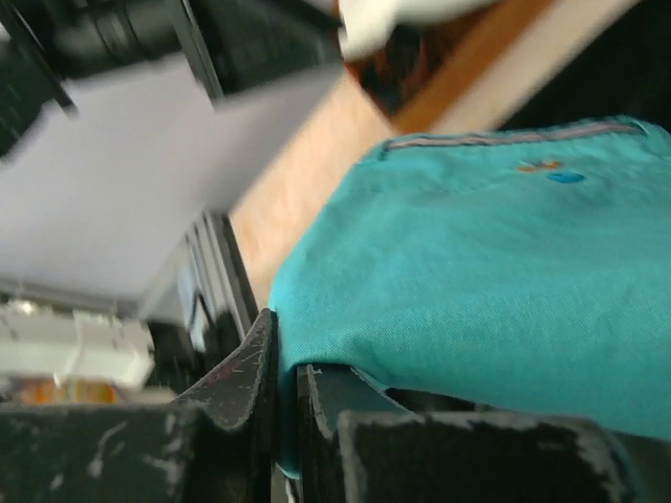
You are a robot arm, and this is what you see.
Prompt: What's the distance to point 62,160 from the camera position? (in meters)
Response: Estimated at 0.642 m.

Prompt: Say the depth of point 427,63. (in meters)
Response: It's roughly 0.475 m from the lens.

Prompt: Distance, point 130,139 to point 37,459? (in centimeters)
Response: Around 72.0 cm, point to point.

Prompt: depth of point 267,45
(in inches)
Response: Point 267,45 sits about 11.0 in away.

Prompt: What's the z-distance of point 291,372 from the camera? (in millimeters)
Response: Around 101 mm.

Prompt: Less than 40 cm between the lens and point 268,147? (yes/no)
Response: no

